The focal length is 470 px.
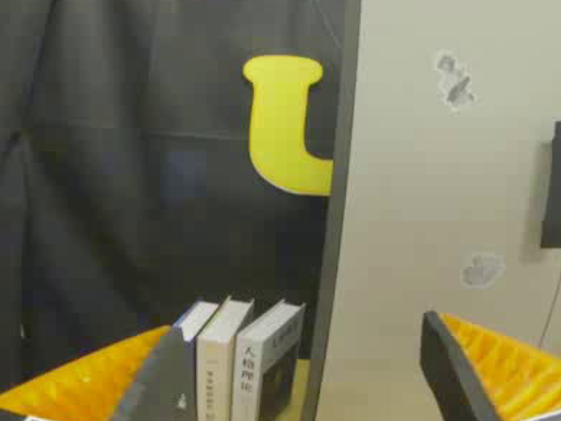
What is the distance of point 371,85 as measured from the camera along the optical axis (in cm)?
48.1

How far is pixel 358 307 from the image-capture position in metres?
0.539

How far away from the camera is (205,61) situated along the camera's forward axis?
104.7 cm

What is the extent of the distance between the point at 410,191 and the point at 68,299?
1022 mm

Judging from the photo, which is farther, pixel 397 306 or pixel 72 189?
pixel 72 189

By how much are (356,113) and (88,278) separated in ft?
3.091

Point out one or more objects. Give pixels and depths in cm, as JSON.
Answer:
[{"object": "tall pale double-door shoe cabinet", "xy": [472, 152], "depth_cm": 47.7}]

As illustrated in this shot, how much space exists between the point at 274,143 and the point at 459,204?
62.5 cm

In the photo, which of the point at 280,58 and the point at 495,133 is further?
the point at 280,58

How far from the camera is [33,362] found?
3.872 ft

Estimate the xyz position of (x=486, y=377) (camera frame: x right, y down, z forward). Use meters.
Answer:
(0.057, 0.059, 0.118)

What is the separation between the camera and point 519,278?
19.62 inches

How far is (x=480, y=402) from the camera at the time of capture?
0.105 m

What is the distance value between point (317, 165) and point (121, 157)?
47.7 centimetres

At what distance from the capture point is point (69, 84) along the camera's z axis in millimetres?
1054

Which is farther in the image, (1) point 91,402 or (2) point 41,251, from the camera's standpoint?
(2) point 41,251

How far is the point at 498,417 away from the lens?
96 millimetres

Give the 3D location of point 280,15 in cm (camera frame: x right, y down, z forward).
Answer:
(-0.2, -53.2, 101.9)
